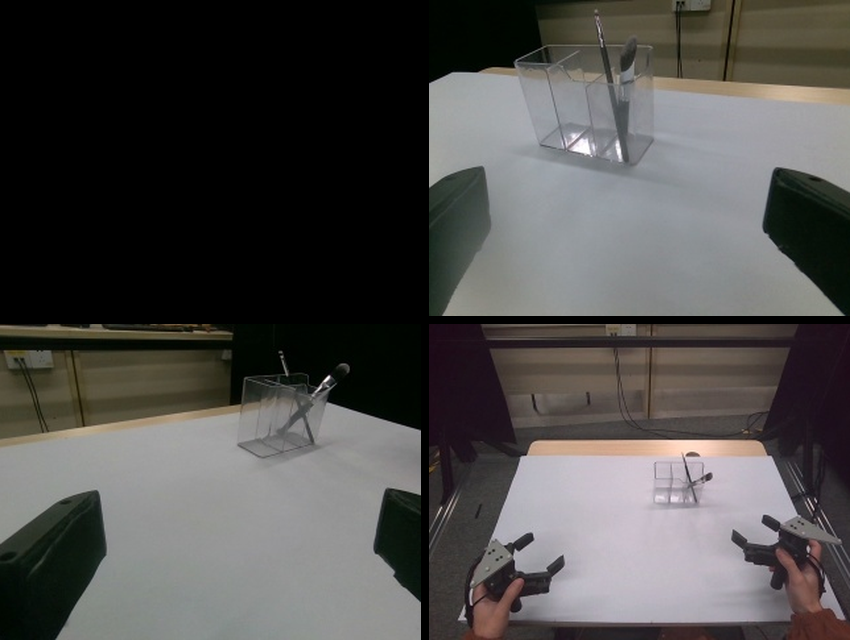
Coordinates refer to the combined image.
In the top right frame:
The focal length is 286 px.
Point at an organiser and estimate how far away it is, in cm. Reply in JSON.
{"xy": [587, 102], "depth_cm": 26.4}
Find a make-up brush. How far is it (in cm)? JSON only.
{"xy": [624, 72], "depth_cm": 22.6}
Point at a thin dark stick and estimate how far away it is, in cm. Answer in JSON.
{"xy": [606, 72], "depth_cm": 28.2}
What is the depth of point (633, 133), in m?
0.265
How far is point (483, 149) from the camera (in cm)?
34.9
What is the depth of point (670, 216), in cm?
22.6
